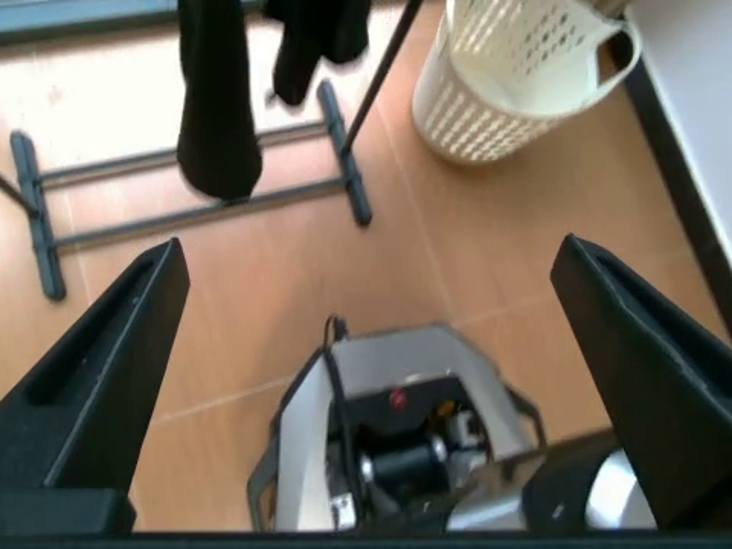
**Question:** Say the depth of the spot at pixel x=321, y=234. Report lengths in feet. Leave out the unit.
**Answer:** 4.1

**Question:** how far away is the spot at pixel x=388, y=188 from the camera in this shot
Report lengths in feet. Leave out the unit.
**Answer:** 4.4

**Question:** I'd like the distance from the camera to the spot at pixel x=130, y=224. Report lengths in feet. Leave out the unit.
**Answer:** 3.8

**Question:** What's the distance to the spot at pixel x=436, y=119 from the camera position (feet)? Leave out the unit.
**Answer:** 4.1

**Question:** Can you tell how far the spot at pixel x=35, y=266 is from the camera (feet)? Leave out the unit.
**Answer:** 3.5

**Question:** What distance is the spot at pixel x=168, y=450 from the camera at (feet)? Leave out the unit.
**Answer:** 3.5

